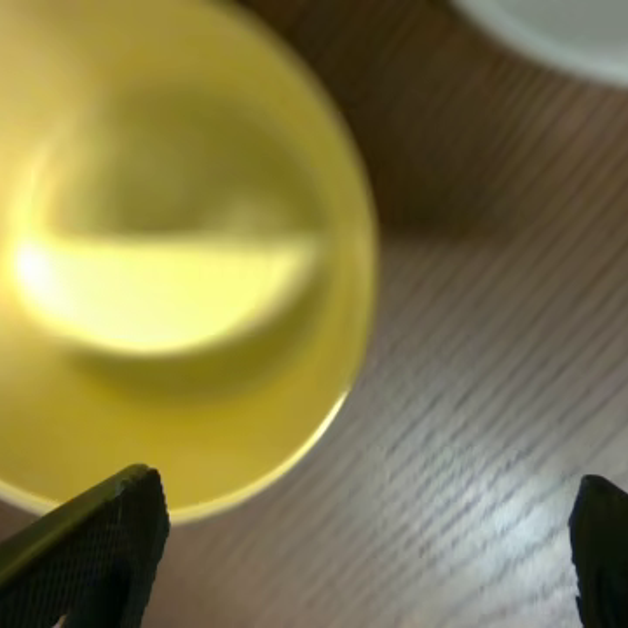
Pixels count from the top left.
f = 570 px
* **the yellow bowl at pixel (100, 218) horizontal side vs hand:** left
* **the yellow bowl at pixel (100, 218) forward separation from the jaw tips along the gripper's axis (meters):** 0.088
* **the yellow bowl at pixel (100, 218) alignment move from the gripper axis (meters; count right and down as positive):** -0.076, -0.028
